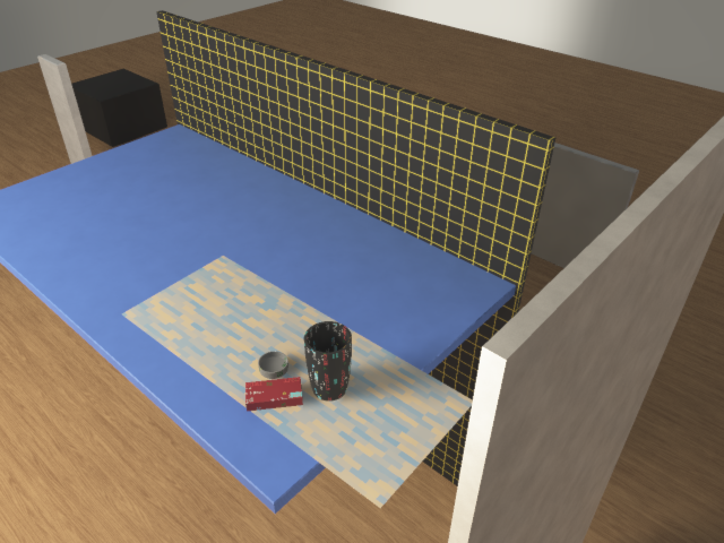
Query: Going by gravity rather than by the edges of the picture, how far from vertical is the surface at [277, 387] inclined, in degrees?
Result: 90°
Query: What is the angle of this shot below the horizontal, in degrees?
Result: 37°
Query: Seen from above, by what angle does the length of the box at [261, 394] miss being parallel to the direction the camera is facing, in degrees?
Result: 81°
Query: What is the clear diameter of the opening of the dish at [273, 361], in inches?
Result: 2.1 inches
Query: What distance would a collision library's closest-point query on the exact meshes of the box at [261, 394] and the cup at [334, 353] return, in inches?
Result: 0.6 inches
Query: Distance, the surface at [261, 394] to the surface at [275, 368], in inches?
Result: 3.2 inches
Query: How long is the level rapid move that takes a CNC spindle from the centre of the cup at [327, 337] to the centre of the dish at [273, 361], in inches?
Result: 4.6 inches
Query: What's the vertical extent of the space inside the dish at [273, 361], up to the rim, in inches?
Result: 0.5 inches
